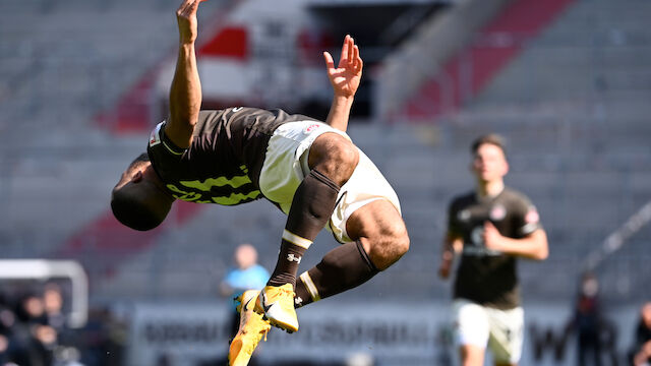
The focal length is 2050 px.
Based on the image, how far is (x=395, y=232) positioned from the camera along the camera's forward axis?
10305mm

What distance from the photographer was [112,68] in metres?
32.6

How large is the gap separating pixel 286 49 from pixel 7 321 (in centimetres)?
948

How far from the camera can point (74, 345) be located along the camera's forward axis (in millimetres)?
25406

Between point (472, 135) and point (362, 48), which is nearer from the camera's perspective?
point (472, 135)

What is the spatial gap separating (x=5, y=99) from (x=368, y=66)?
680 centimetres

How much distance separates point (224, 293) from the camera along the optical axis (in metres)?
23.5

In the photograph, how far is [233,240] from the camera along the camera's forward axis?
29.8 metres

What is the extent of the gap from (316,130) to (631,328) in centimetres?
1475

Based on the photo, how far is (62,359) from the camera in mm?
24797

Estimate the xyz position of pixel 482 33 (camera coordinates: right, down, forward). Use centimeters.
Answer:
(279, -267, 3644)

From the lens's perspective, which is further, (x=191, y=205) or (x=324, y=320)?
(x=191, y=205)

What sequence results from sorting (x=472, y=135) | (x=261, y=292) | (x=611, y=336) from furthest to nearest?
1. (x=472, y=135)
2. (x=611, y=336)
3. (x=261, y=292)

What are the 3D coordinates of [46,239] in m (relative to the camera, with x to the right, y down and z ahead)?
(-4.40, 0.89, 32.31)

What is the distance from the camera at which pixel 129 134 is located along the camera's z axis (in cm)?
3431

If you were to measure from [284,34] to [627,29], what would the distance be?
5.83 metres

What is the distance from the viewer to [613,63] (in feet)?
108

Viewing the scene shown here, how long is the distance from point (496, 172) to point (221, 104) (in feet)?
64.8

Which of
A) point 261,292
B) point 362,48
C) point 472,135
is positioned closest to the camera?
point 261,292

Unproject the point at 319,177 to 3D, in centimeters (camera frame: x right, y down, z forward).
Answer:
(-3, -3, 1009)

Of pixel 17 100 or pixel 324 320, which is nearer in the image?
pixel 324 320

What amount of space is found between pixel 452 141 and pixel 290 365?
6.35 metres

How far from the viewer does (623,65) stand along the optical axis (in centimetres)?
3275
